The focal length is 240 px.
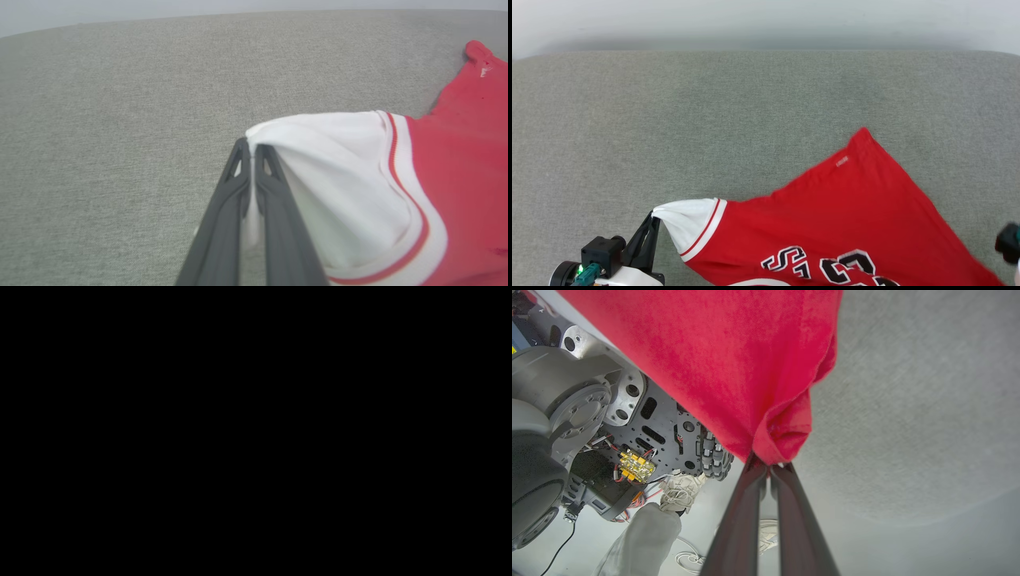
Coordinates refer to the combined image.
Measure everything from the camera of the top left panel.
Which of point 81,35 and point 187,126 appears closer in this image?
point 187,126

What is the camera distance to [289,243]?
0.208ft

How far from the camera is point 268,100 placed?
0.235 metres

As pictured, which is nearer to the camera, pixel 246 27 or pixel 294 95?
pixel 294 95

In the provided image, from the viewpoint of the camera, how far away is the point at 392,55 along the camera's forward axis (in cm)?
28.2

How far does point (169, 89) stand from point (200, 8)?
0.373 metres

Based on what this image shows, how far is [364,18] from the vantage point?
359mm

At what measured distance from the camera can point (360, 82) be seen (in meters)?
0.250

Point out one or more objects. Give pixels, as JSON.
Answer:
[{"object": "white sleeve", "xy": [334, 173]}]

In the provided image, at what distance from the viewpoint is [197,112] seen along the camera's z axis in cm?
22.6

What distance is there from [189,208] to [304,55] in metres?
0.216

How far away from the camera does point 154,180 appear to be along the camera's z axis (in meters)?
0.186

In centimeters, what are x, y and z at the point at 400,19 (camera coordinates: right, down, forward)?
(23.7, -20.1, 35.6)

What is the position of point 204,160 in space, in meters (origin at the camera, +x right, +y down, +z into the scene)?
(-0.040, 0.013, 0.196)

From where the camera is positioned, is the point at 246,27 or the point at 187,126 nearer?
the point at 187,126

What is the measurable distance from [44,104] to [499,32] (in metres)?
0.631

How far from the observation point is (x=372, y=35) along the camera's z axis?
0.314 metres

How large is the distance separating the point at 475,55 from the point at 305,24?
226mm
